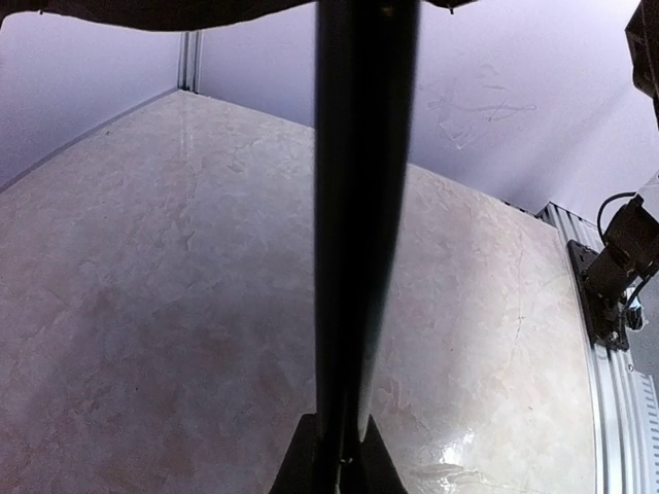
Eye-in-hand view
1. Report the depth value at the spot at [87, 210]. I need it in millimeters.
Estimated at 328mm.
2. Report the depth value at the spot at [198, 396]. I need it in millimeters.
The depth is 227mm.
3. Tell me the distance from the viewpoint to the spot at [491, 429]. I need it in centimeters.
It's about 24.9cm away.
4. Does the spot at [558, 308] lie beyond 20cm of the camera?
Yes
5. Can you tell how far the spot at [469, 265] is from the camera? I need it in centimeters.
39.5cm from the camera.
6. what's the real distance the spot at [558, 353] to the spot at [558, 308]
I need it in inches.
It's about 2.9in.
